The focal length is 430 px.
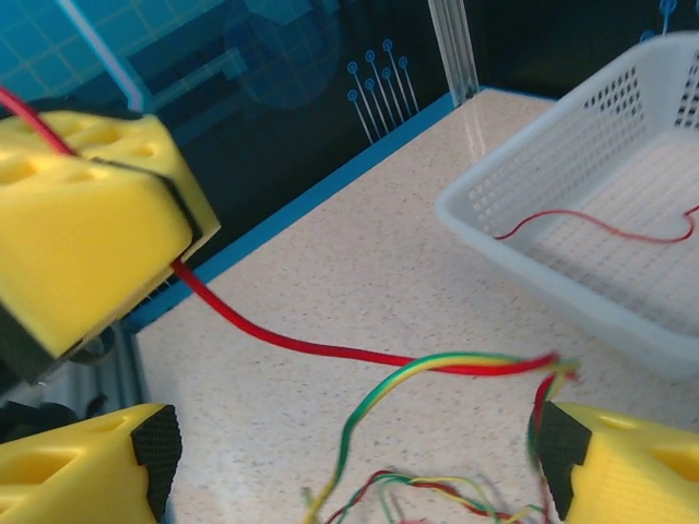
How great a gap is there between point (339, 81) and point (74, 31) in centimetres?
36.4

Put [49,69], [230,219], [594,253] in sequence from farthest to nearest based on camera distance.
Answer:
[230,219]
[49,69]
[594,253]

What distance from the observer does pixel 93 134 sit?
0.095 meters

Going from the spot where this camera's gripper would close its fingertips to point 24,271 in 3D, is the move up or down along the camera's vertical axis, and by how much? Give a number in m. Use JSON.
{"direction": "up", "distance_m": 0.034}

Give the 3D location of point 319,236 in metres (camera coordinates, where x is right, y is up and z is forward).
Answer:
(-0.046, 0.044, 0.622)

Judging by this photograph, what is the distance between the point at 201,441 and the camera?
0.445 m

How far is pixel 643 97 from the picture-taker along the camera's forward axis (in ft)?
1.555

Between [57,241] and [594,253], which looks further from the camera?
[594,253]

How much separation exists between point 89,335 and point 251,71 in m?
0.621

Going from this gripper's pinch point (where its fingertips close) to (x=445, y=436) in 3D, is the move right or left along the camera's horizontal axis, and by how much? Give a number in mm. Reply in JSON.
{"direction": "right", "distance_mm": 77}

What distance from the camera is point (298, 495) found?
0.368 metres

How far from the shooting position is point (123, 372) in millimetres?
568

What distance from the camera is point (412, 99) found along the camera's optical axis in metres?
0.777

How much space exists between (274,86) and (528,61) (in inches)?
15.67

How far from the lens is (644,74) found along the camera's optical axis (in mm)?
463

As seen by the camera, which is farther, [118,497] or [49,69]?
[49,69]

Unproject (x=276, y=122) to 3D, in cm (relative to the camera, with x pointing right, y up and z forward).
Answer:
(-11.7, 22.7, 67.5)

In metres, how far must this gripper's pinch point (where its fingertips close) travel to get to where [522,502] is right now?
0.277

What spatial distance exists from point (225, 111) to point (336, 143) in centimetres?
19.6

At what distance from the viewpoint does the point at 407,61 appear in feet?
2.423

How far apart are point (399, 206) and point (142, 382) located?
412 millimetres

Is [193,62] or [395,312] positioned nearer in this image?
[395,312]

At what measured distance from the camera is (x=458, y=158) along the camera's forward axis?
2.065ft

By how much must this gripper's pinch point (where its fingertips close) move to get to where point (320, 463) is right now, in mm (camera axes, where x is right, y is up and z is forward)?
(-29, -141, 287)

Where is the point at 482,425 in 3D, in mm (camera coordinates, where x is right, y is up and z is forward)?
(108, -131, 351)

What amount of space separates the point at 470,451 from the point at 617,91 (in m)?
0.406

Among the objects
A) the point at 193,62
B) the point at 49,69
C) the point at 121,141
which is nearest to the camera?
the point at 121,141
